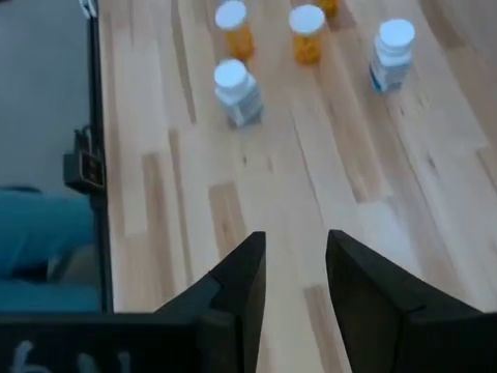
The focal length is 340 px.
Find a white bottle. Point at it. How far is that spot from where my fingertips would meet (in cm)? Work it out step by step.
Where the fingertips would meet: at (295, 248), depth ~ 10.9 cm
White bottle: at (396, 37), depth ~ 37.0 cm
Ahead = object depth - fingertip depth = 37.0 - 10.9 = 26.1 cm
Right of the fingertips ~ 13.7 cm
Down from the fingertips ~ -18.7 cm
Distance = sqrt(ahead**2 + right**2 + down**2) = sqrt(26.1**2 + 13.7**2 + (-18.7)**2) = 34.9 cm
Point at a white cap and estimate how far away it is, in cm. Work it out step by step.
Pixel: (308, 16)
Edge pixels: (289, 20), (324, 20)
Size in pixels = 324 - 289 = 35 px
True size ~ 4.4 cm
Distance from the camera = focal length * true size / size in pixels = 340 * 4.4 / 35 = 42.7 cm
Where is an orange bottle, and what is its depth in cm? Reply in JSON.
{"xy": [241, 30], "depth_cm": 45.1}
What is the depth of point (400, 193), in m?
0.397
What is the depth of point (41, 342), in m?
0.035
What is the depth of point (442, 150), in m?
0.402
